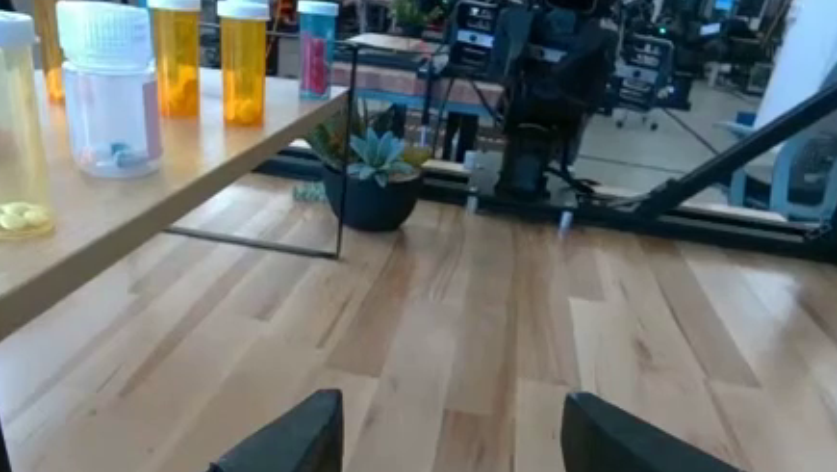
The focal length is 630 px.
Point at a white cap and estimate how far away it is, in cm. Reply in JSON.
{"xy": [102, 27], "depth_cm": 22.1}
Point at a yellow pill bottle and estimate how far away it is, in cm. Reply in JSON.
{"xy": [176, 8], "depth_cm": 32.0}
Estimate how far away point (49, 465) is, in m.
0.30
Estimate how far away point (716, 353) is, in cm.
48.3
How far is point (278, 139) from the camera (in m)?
0.34
